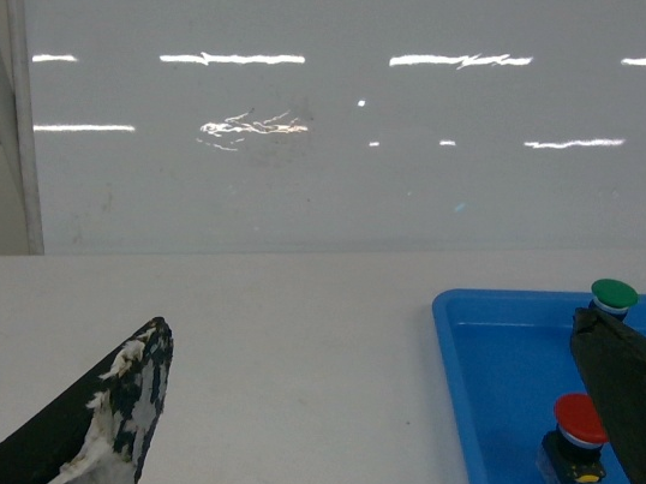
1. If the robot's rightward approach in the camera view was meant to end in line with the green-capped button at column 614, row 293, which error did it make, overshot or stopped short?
Stopped short.
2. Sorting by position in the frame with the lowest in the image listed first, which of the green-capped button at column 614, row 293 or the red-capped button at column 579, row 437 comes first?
The red-capped button.
